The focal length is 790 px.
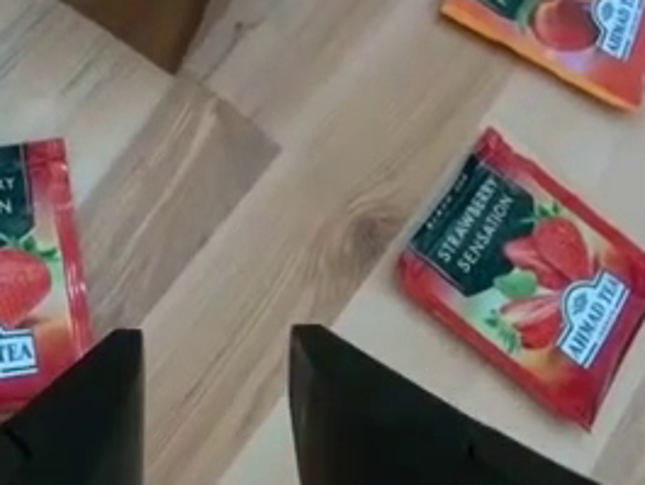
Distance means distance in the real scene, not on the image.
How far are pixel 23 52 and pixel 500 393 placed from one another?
0.568 feet

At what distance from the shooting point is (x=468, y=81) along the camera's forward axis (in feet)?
0.902

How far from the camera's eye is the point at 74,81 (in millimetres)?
224

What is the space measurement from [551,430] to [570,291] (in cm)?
4.3

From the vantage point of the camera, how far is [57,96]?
221 millimetres

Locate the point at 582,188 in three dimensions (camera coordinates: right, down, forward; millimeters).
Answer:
(82, -18, 280)

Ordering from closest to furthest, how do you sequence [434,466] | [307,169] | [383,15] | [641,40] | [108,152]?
1. [434,466]
2. [108,152]
3. [307,169]
4. [383,15]
5. [641,40]

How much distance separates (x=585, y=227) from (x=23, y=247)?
176mm

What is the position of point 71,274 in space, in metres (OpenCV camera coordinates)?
(-0.068, 0.009, 0.207)

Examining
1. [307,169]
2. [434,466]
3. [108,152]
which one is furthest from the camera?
[307,169]

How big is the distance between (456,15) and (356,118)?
54mm

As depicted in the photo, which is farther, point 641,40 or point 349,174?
point 641,40

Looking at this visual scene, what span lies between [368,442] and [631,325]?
0.210 metres

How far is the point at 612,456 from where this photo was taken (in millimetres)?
258

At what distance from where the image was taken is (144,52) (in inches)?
9.12

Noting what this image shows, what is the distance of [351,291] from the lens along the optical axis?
0.240 metres

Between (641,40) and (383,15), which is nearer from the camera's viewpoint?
(383,15)

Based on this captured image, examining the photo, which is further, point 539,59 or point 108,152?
point 539,59

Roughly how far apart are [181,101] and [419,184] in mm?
79

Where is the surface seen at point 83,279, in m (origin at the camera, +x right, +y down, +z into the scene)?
(-0.065, 0.010, 0.210)

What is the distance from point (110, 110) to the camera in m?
0.226

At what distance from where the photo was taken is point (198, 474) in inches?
8.25

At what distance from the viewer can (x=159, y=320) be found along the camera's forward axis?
0.708ft
